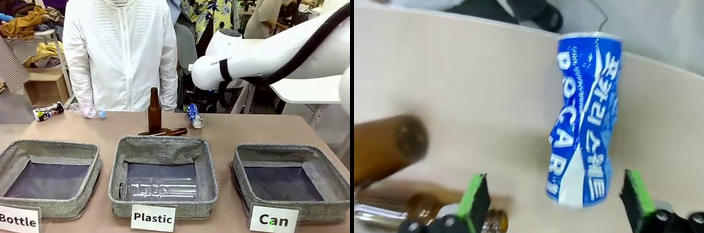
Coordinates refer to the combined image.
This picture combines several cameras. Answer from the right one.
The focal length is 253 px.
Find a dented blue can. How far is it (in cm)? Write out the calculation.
Location: (583, 122)
Endpoints: (575, 207), (592, 33)
Size in the image = √((592 − 575)² + (207 − 33)²) = 175 px
True size ≈ 12.9 cm
Distance from the camera = focal length × true size / size in the image = 253 × 12.9 / 175 = 18.6 cm
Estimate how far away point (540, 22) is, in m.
1.065
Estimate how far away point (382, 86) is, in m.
0.256
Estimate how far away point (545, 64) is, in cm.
23.1
